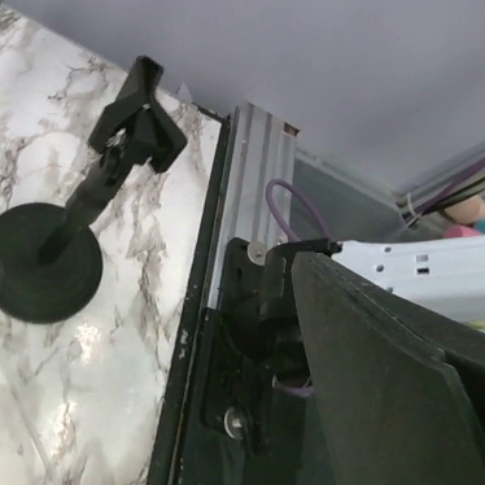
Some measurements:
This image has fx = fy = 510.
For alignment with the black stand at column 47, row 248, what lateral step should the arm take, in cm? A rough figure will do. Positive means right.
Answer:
-10
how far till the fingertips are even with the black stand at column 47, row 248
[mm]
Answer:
159
